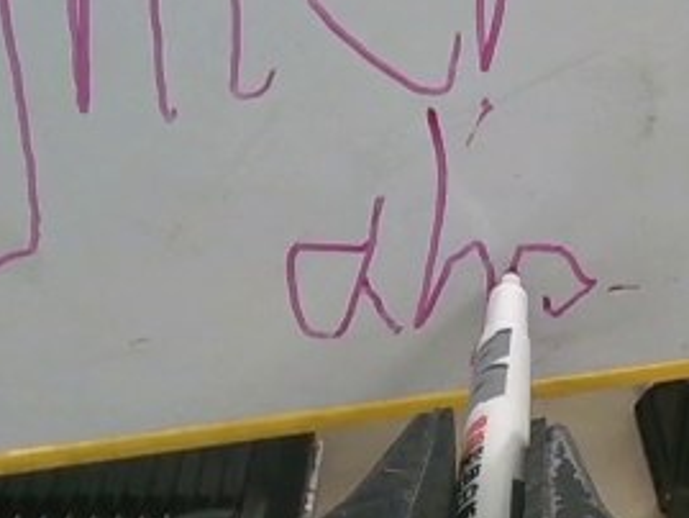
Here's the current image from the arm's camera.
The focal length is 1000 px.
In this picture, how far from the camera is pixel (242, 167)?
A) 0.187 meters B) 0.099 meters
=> A
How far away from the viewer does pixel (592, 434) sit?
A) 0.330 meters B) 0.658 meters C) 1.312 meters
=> A
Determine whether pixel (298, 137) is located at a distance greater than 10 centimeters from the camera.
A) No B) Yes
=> B
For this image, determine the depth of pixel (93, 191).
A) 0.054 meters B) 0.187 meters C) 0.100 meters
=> B
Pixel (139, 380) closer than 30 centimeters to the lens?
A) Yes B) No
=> A
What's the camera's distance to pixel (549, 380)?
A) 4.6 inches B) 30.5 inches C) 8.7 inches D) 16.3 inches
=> C
